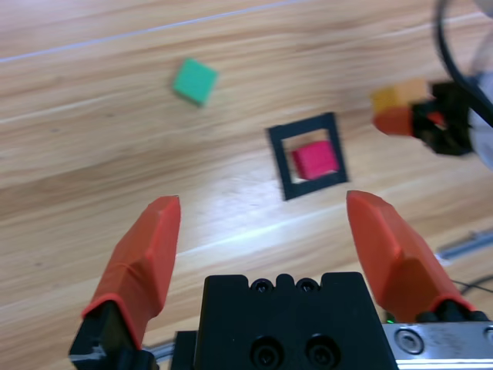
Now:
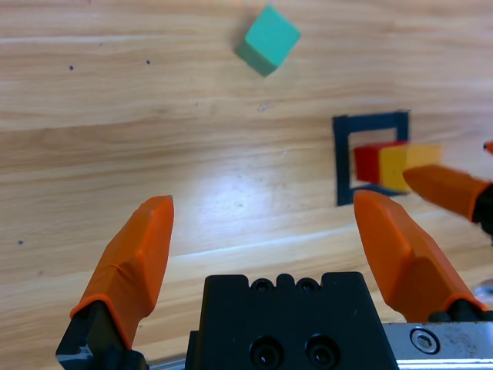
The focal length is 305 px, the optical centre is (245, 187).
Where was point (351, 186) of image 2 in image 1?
[293, 182]
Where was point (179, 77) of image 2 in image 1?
[135, 122]
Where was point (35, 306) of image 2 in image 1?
[55, 312]
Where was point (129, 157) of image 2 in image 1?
[107, 189]
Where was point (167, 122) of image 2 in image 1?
[132, 157]
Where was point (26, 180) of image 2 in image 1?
[35, 218]
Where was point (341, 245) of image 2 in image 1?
[295, 233]
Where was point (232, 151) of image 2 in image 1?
[186, 171]
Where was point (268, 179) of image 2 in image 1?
[220, 188]
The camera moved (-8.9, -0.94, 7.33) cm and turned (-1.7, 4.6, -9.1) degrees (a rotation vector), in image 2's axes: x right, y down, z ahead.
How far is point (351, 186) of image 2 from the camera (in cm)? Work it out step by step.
Match in image 1: (293, 182)
Lens distortion: small
Without the rotation = (293, 182) rotated by (1.7, -4.6, 9.1) degrees = (269, 179)
Disparity in x = 269 - 351 = -82 px
Pixels from centre = 269 - 245 = 24 px
Depth = (focal length * move right - pixels from centre * move ahead) / disparity = (305 * (-8.9) - 24 * 7.33) / (-82) = (-2714.5 - 175.92) / (-82) = -2890.42 / (-82) = 35.2 cm
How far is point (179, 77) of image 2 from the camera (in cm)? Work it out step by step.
Match in image 1: (135, 122)
Lens distortion: small
Without the rotation = (135, 122) rotated by (1.7, -4.6, 9.1) degrees = (119, 91)
Disparity in x = 119 - 179 = -60 px
Pixels from centre = 119 - 245 = -126 px
Depth = (focal length * move right - pixels from centre * move ahead) / disparity = (305 * (-8.9) - (-126) * 7.33) / (-60) = (-2714.5 - (-923.58)) / (-60) = -1790.92 / (-60) = 29.8 cm
